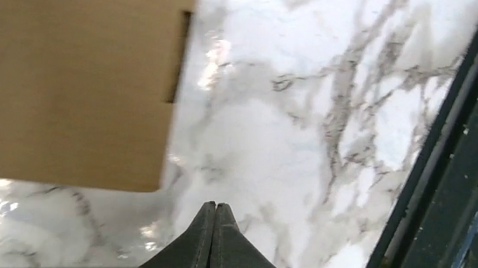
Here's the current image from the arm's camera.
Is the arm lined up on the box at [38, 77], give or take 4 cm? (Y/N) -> N
